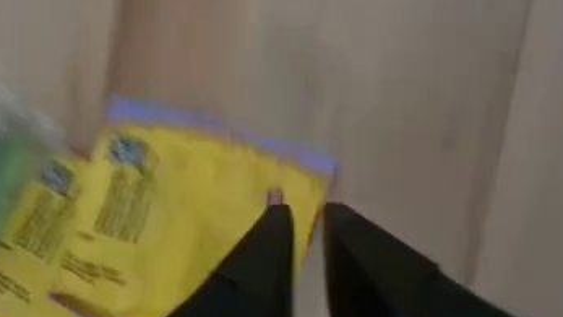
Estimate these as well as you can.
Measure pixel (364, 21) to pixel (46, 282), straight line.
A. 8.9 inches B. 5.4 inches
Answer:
B
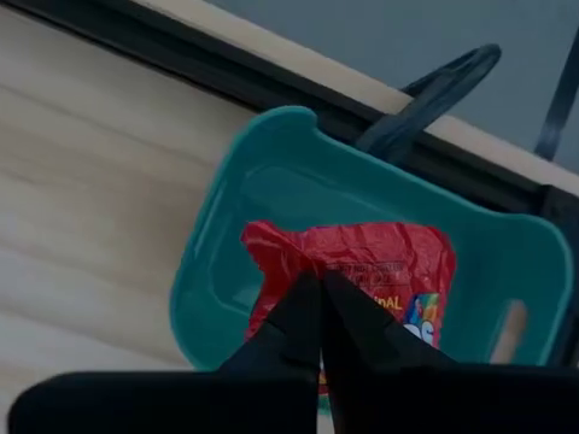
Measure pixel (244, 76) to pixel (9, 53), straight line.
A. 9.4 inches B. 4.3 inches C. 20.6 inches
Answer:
B
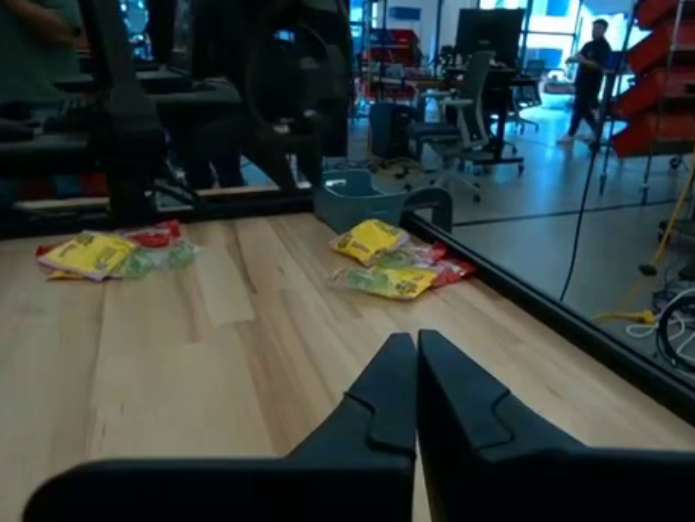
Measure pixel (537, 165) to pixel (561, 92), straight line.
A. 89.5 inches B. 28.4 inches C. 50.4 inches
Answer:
B
